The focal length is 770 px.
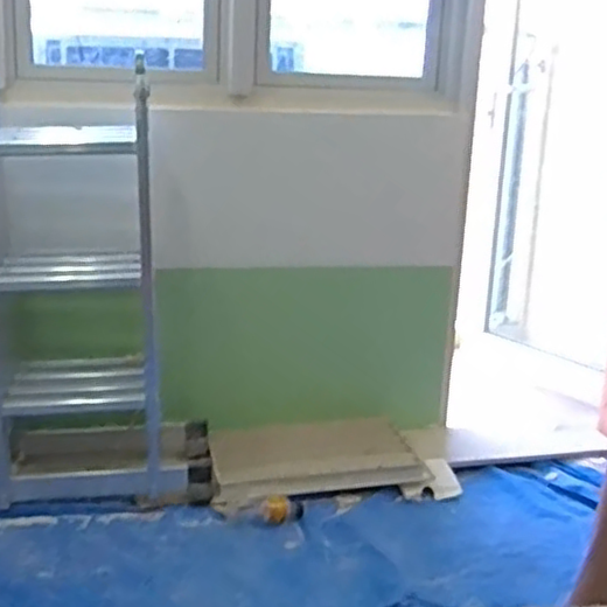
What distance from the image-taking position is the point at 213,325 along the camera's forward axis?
2.100 m

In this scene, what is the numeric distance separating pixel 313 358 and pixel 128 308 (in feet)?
1.734

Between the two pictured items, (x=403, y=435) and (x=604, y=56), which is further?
(x=604, y=56)

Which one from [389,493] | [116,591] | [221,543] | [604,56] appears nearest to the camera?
[116,591]

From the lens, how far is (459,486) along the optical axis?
1858mm

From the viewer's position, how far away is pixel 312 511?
173.0 cm

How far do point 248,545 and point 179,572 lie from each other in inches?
6.25

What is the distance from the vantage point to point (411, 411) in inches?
83.98

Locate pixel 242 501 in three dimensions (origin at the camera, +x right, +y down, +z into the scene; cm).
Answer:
(-13.9, 43.6, 172.2)

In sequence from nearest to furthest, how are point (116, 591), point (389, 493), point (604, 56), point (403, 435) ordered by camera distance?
point (116, 591) → point (389, 493) → point (403, 435) → point (604, 56)

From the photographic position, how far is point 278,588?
146.3 centimetres

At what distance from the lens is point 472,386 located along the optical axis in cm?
231.0

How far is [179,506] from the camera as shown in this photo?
1.730m

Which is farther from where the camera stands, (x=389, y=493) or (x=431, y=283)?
(x=431, y=283)

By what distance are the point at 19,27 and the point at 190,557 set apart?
1.221 metres

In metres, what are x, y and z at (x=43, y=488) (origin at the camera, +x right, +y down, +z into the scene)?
(-0.583, 0.412, 1.703)

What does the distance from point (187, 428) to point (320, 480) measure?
34.6cm

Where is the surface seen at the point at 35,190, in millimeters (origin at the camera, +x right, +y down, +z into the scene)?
(-605, -254, 1678)

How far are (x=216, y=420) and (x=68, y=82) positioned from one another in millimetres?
1011

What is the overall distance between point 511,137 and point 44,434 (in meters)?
1.817

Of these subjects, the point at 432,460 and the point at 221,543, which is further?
the point at 432,460

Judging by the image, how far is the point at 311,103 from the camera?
186.4 centimetres

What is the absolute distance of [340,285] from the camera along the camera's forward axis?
2.076m
